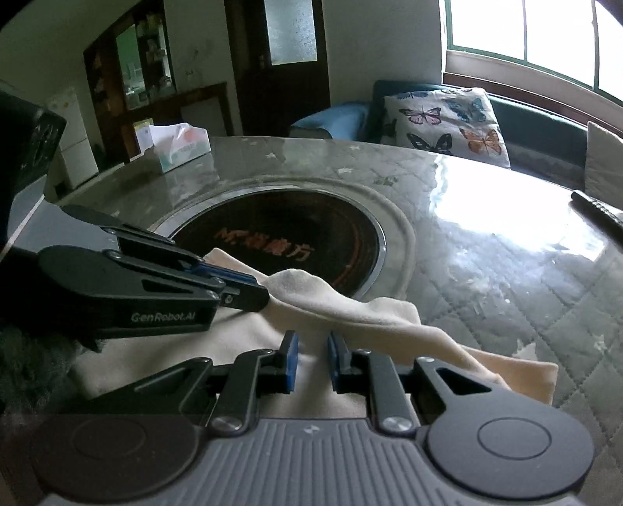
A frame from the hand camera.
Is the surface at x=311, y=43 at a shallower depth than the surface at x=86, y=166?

yes

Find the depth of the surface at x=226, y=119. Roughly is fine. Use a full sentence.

In this image, the depth of the surface at x=226, y=119 is roughly 8 ft.

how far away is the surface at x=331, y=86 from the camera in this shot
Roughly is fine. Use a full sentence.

Looking through the camera, the surface at x=331, y=86 is about 6 ft away.

